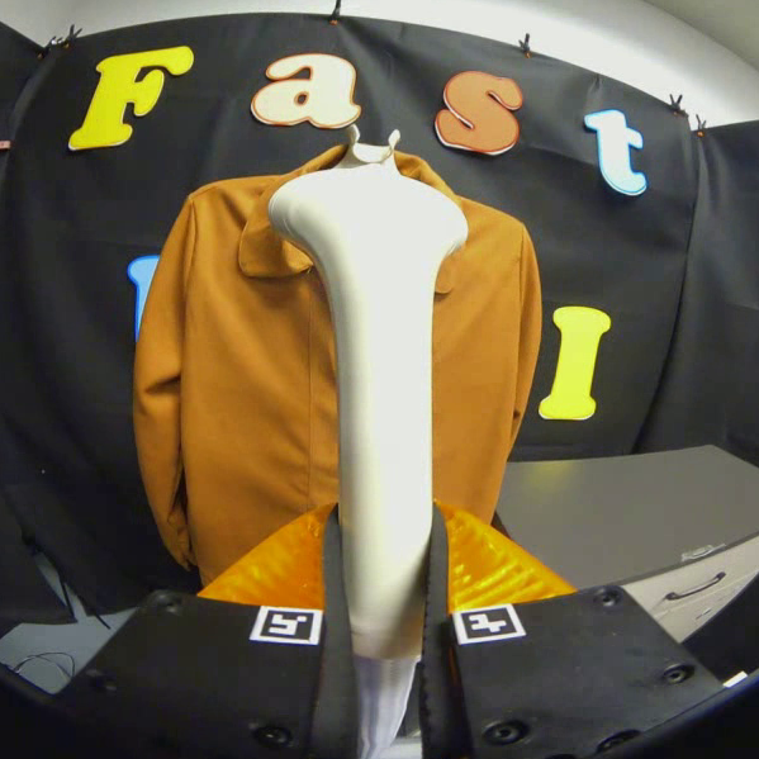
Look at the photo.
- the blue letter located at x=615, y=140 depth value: 33 inches
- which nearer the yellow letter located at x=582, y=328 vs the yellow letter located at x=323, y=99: The yellow letter located at x=323, y=99
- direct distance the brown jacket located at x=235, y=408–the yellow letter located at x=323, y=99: 29 inches
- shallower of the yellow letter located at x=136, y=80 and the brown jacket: The brown jacket
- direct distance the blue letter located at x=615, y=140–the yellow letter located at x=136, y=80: 46 inches
